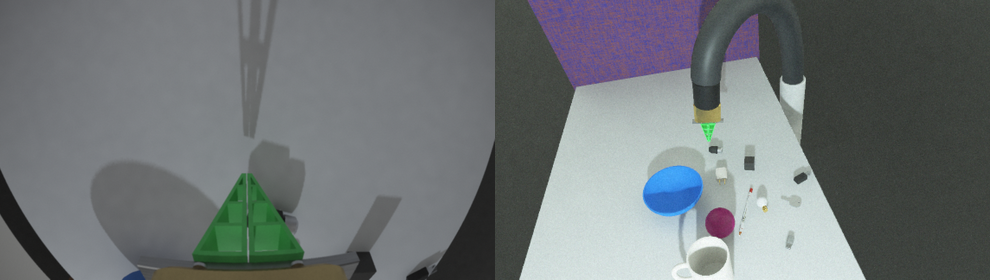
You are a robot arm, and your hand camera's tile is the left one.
**Question:** Based on this photo, what's the distance between the spot at (x=177, y=133) and the block at (x=364, y=267), in inches? No need to be exact. Say it as you would aloud.
**Answer:** eight inches

**Question:** Looking at this photo, what's the depth of the plug at (x=422, y=274), in inches? No need to be exact. Say it as you would aloud.
**Answer:** seven inches

**Question:** What distance is the spot at (x=320, y=14) from the camera at, in inches? No need to be exact. Say it as you would aloud.
**Answer:** four inches

**Question:** Work out how far the spot at (x=487, y=177) is from the plug at (x=422, y=274). Use inches. No need to be exact. Say it as you would aloud.
**Answer:** fifty-nine inches

